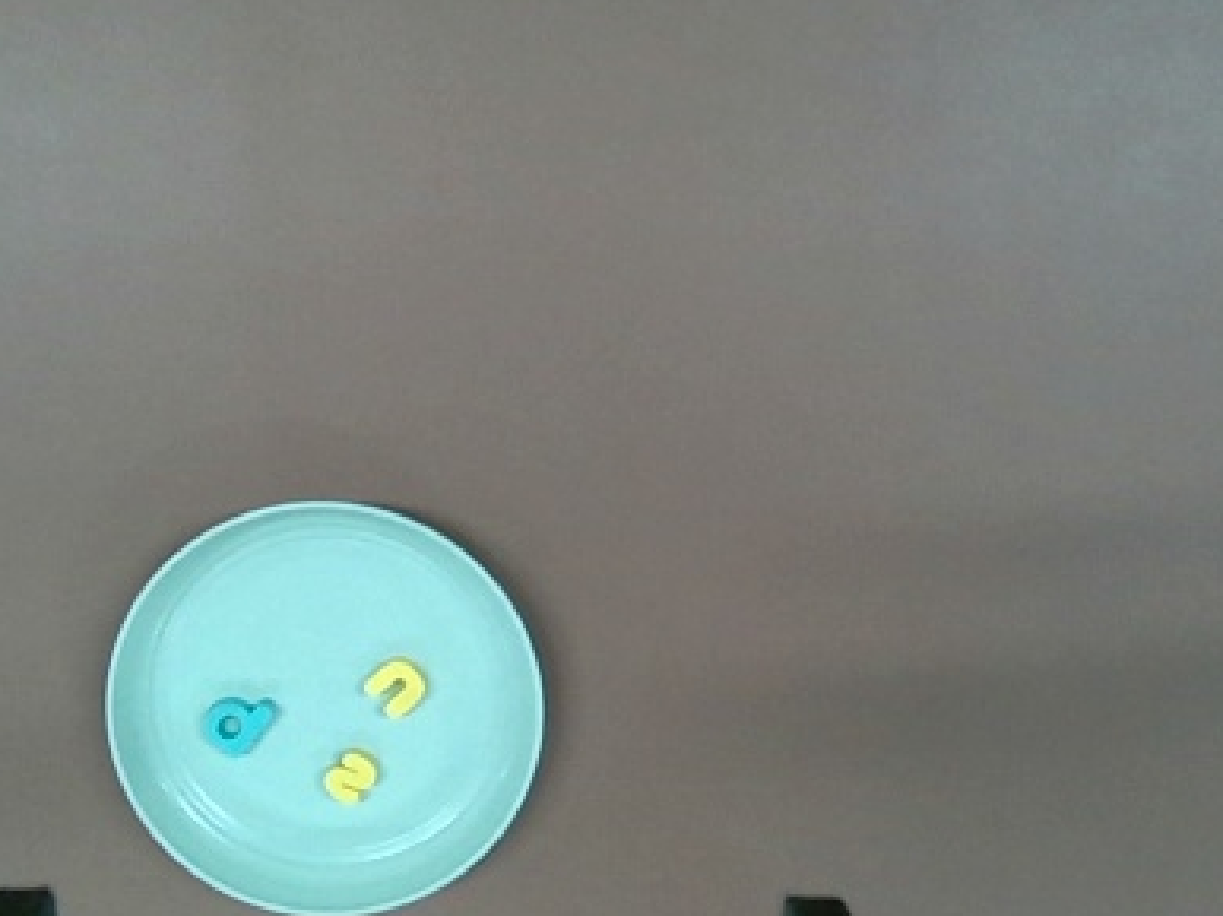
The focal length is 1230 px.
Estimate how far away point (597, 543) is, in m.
0.570
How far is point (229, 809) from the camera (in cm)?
58.1
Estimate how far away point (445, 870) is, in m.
0.572
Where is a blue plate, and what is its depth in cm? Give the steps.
Position in the image: (324, 781)
Edges: (109, 708), (543, 708)
Apparent span = 543 - 109 = 434 px
Actual span ≈ 19.8 cm
Distance = focal length · actual span / apparent span = 1230 · 19.8 / 434 = 56.1 cm
